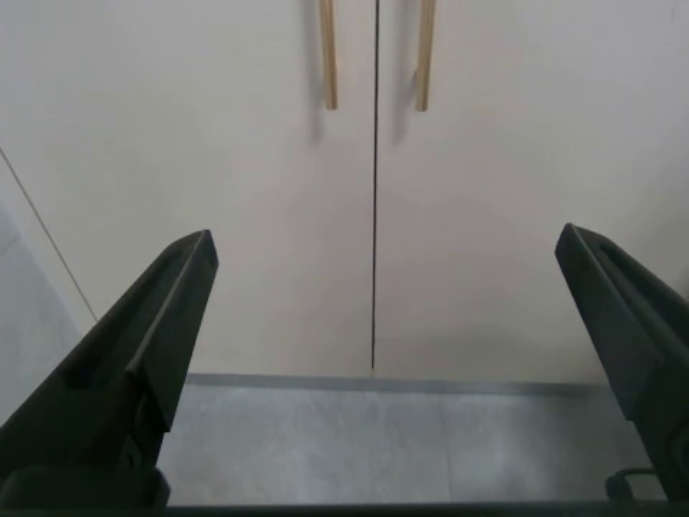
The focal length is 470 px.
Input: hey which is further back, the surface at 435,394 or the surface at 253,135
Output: The surface at 435,394
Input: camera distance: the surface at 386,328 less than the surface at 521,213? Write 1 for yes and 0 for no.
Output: 0
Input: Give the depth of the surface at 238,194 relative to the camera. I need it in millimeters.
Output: 528 millimetres
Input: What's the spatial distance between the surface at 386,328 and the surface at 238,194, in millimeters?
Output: 283 millimetres
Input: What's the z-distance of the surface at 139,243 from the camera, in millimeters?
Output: 580 millimetres
